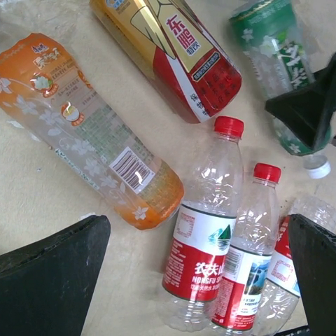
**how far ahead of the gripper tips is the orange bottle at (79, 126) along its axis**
9.5 cm.

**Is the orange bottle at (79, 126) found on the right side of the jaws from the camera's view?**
No.

